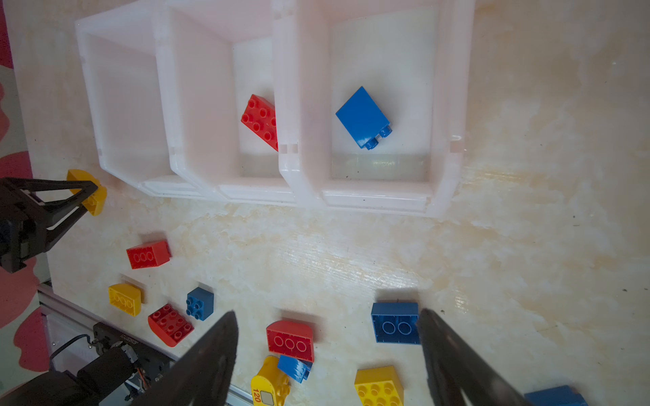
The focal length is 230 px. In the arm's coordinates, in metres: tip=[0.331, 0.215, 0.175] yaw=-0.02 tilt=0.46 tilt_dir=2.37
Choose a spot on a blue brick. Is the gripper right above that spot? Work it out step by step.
Blue brick: at (393, 316)
Going straight down, the gripper lands at: (376, 220)
Offset right in the picture: about 0.023 m
Offset up in the picture: about -0.090 m
Picture right, in the arm's axes = (cos(yaw), sin(yaw)) = (cos(-0.02), sin(-0.02)) = (1.000, -0.020)
Picture up, in the arm's axes = (-sin(yaw), cos(yaw)) = (0.020, 1.000)
Move = offset right * picture right + offset up * picture up = 0.023 * (1.000, -0.020) + (-0.090) * (0.020, 1.000) = (0.021, -0.090) m
New position = tip + move = (0.331, 0.215) + (0.021, -0.090) = (0.352, 0.125) m
Distance to move = sqrt(0.021^2 + (-0.090)^2) = 0.092 m
Lined up (within 0.02 m)? 0.092 >= 0.02, so no
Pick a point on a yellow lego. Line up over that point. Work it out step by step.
Yellow lego: at (377, 385)
Going straight down, the gripper lands at: (376, 220)
Offset right in the picture: about 0.010 m
Offset up in the picture: about -0.177 m
Picture right, in the arm's axes = (cos(yaw), sin(yaw)) = (cos(-0.02), sin(-0.02)) = (1.000, -0.020)
Picture up, in the arm's axes = (-sin(yaw), cos(yaw)) = (0.020, 1.000)
Move = offset right * picture right + offset up * picture up = 0.010 * (1.000, -0.020) + (-0.177) * (0.020, 1.000) = (0.006, -0.177) m
New position = tip + move = (0.331, 0.215) + (0.006, -0.177) = (0.337, 0.038) m
Distance to move = sqrt(0.006^2 + (-0.177)^2) = 0.177 m
Lined up already (within 0.02 m)? 0.177 >= 0.02, so no
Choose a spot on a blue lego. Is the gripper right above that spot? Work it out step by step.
Blue lego: at (360, 114)
Going straight down, the gripper lands at: (376, 220)
Offset right in the picture: about -0.013 m
Offset up in the picture: about 0.098 m
Picture right, in the arm's axes = (cos(yaw), sin(yaw)) = (cos(-0.02), sin(-0.02)) = (1.000, -0.020)
Picture up, in the arm's axes = (-sin(yaw), cos(yaw)) = (0.020, 1.000)
Move = offset right * picture right + offset up * picture up = -0.013 * (1.000, -0.020) + 0.098 * (0.020, 1.000) = (-0.011, 0.098) m
New position = tip + move = (0.331, 0.215) + (-0.011, 0.098) = (0.320, 0.313) m
Distance to move = sqrt((-0.011)^2 + 0.098^2) = 0.099 m
Lined up (within 0.02 m)? 0.099 >= 0.02, so no
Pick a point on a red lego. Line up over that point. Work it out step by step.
Red lego: at (289, 337)
Going straight down, the gripper lands at: (376, 220)
Offset right in the picture: about -0.100 m
Offset up in the picture: about -0.146 m
Picture right, in the arm's axes = (cos(yaw), sin(yaw)) = (cos(-0.02), sin(-0.02)) = (1.000, -0.020)
Picture up, in the arm's axes = (-sin(yaw), cos(yaw)) = (0.020, 1.000)
Move = offset right * picture right + offset up * picture up = -0.100 * (1.000, -0.020) + (-0.146) * (0.020, 1.000) = (-0.103, -0.144) m
New position = tip + move = (0.331, 0.215) + (-0.103, -0.144) = (0.228, 0.071) m
Distance to move = sqrt((-0.103)^2 + (-0.144)^2) = 0.177 m
Lined up already (within 0.02 m)? 0.177 >= 0.02, so no
